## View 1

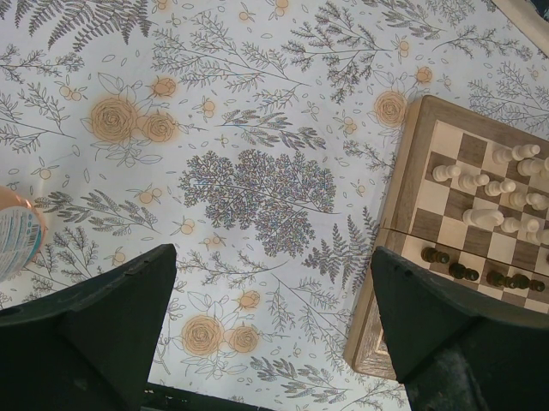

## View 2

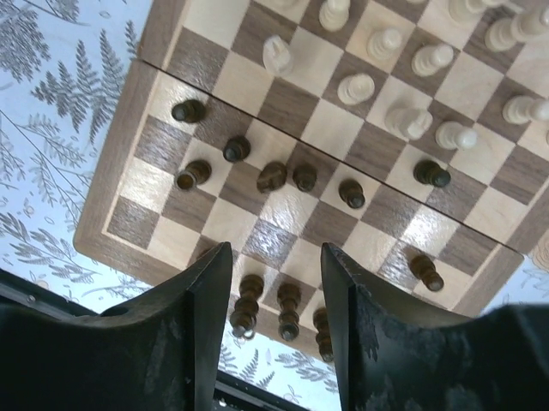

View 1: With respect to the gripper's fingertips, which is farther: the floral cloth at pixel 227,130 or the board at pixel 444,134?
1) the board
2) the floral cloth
1) the board

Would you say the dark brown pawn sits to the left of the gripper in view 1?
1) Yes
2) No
2) No

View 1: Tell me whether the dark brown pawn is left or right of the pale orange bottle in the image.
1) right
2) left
1) right

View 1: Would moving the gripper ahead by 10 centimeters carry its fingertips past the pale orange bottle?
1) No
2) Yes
2) Yes

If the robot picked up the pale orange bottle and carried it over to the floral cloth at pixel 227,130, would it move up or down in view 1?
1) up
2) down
1) up

